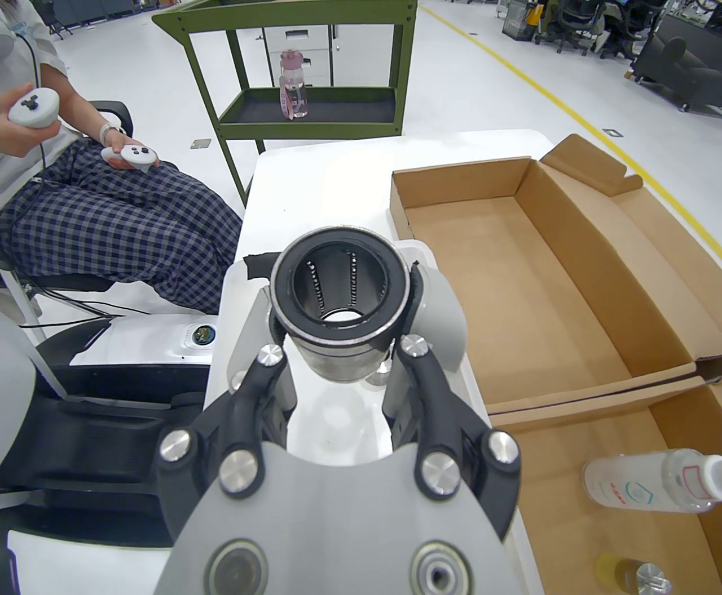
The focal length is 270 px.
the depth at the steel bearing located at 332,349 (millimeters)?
96 millimeters
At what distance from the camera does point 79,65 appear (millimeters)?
2817 millimeters
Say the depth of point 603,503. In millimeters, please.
193 millimeters
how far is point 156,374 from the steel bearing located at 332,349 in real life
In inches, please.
25.0 inches
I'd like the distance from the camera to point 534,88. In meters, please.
2.046 meters
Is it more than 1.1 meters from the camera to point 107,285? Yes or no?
No
